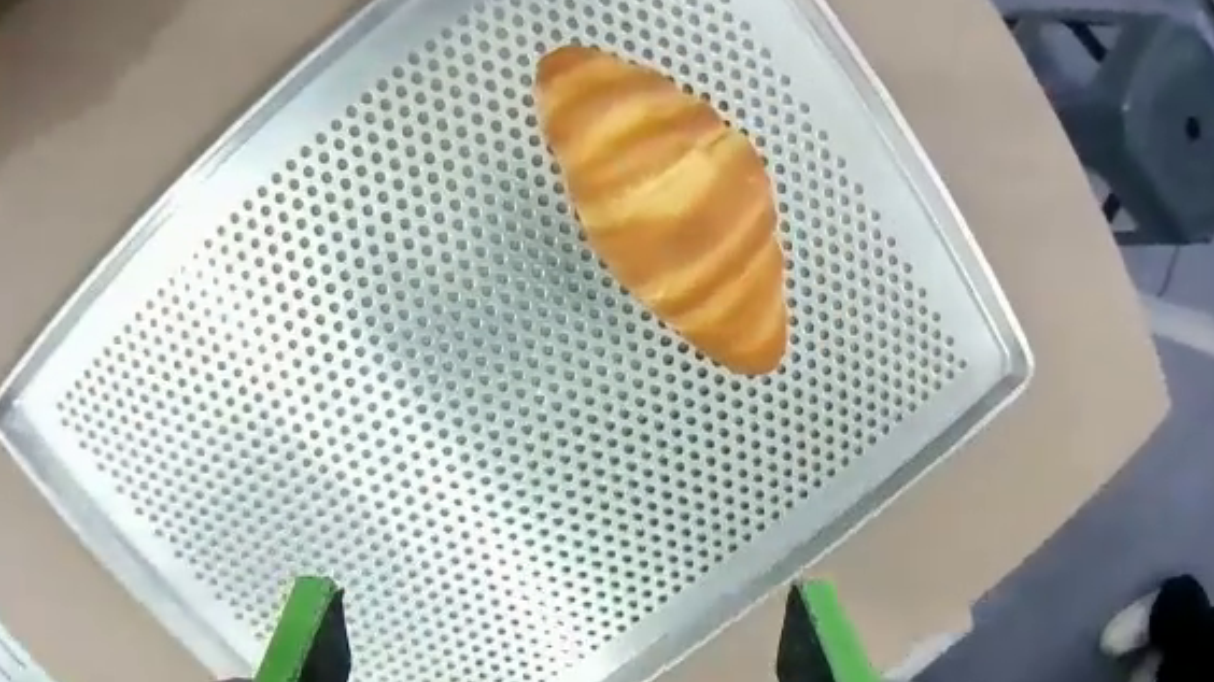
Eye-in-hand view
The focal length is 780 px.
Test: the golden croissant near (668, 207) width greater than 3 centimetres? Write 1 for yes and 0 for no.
1
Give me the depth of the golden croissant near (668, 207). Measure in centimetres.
25.8 centimetres.
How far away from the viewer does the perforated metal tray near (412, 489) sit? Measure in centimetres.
33.2 centimetres.
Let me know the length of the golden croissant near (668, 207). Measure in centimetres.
13.1 centimetres.
